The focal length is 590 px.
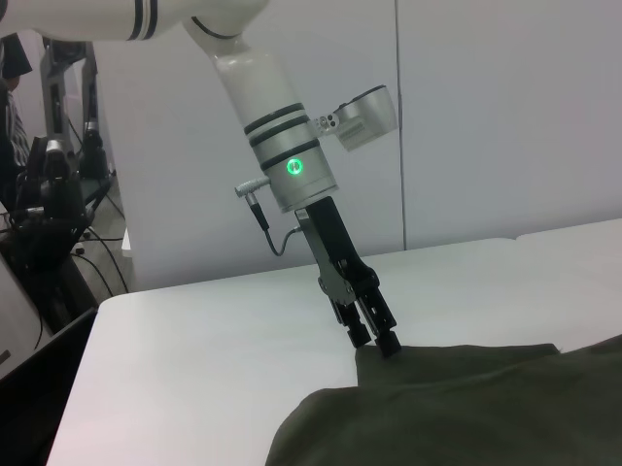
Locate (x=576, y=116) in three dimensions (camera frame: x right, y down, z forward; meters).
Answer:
(0.392, -0.178, 0.896)

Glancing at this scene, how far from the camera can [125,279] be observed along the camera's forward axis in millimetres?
1960

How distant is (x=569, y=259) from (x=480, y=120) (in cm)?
23.5

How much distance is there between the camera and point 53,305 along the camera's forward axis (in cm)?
173.6

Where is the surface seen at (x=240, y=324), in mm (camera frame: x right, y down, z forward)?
(-88, 105, 683)

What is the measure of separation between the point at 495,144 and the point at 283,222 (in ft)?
1.11

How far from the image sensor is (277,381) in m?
0.56

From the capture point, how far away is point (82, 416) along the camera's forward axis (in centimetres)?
52.7

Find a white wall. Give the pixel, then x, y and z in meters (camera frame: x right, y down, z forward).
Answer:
(487, 116), at (0.250, -0.173, 0.868)

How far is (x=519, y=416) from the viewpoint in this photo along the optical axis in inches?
17.97

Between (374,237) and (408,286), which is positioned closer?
(408,286)

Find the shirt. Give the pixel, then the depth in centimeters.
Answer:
(457, 408), 47.1 centimeters

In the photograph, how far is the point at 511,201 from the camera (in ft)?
3.02

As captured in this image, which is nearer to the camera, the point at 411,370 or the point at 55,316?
the point at 411,370

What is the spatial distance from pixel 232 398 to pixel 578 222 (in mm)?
672

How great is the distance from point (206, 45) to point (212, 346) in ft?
1.02

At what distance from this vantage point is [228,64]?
50.3 centimetres

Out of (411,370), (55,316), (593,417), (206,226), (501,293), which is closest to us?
(593,417)

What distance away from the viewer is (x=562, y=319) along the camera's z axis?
2.049 ft
